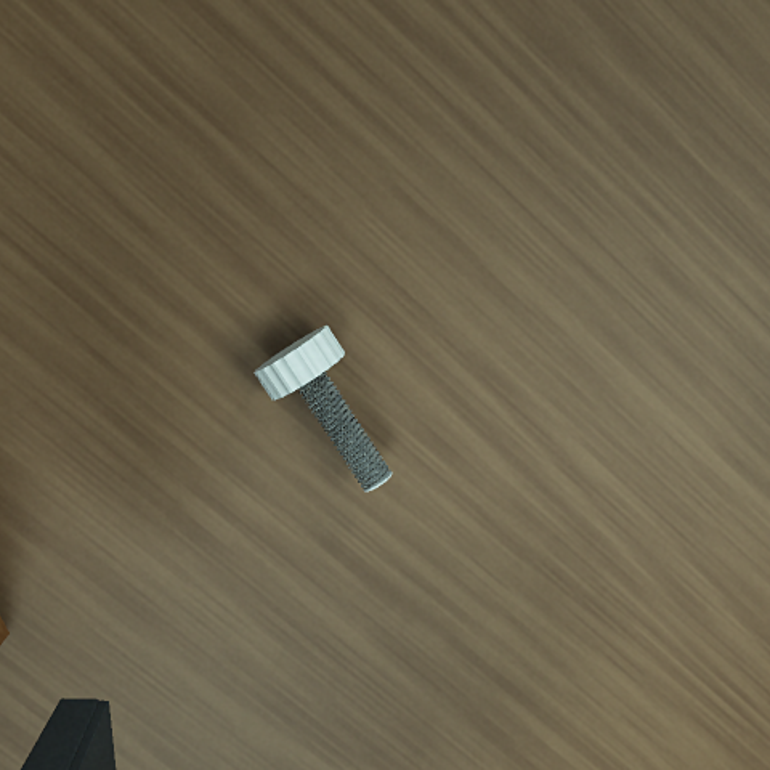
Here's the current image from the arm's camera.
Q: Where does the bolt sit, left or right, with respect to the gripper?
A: left
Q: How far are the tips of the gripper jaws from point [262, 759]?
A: 2.5 inches
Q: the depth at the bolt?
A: 6.4 inches
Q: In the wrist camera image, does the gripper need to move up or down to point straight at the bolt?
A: up
